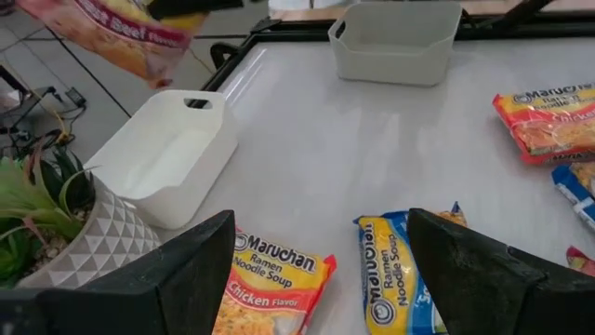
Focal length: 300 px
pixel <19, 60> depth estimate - 328.6 centimetres.
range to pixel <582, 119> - 34.3 centimetres.
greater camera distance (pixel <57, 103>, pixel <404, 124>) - Pixel <57, 103>.
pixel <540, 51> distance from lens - 49.5 centimetres.
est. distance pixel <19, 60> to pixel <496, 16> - 449.7 centimetres.
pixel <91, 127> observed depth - 220.3 centimetres.
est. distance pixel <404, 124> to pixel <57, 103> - 314.3 centimetres.
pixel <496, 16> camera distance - 55.4 centimetres.
